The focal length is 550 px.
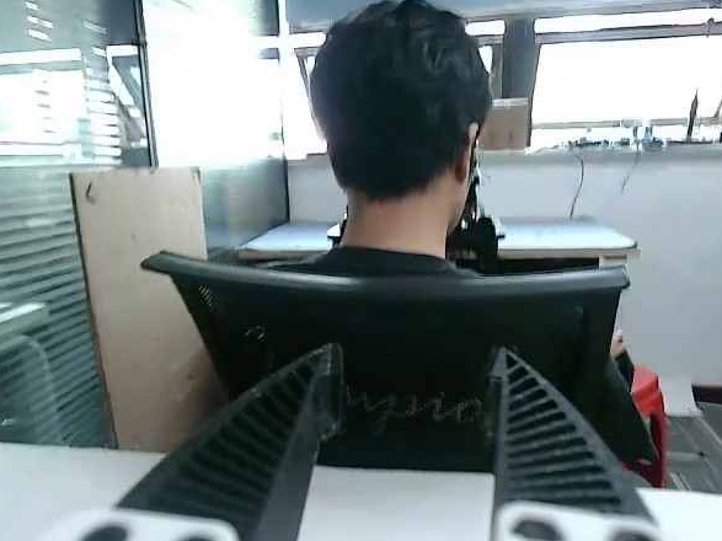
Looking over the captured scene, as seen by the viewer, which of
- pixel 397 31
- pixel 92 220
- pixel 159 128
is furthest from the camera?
pixel 159 128

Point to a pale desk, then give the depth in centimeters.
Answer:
(551, 236), 171.5 centimeters

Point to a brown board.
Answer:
(138, 298)

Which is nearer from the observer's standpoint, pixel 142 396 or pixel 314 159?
pixel 142 396

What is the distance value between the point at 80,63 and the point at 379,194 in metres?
0.79

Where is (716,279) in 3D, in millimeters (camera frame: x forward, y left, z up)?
(2011, -1313, -34)

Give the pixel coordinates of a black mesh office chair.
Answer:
(391, 347)

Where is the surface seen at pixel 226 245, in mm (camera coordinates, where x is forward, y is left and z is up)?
(1647, 394, 74)

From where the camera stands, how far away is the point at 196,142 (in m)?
1.48

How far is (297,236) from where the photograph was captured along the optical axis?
185.2cm

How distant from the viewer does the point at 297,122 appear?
2.10 metres

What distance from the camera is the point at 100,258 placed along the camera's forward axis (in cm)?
109.8

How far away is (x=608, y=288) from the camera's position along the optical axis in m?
0.47

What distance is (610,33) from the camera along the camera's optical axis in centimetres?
191.3

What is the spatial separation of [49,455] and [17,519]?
9.4cm

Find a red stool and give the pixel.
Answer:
(648, 403)

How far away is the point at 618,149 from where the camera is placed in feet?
6.47

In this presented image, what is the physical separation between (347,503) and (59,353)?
82.4 cm

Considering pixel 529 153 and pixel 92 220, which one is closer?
pixel 92 220

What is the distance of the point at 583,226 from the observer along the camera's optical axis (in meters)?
1.84

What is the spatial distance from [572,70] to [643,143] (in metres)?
0.36
